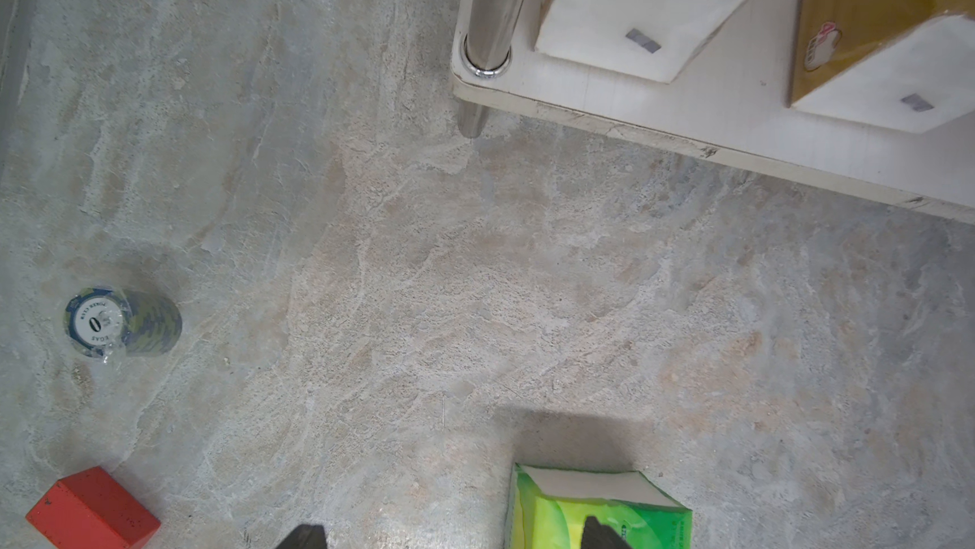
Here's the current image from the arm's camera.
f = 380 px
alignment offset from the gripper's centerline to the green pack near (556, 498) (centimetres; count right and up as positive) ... [6, -9]
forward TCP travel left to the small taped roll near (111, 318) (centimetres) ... 13
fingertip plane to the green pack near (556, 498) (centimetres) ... 9
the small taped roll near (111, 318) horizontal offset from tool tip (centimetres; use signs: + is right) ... -20
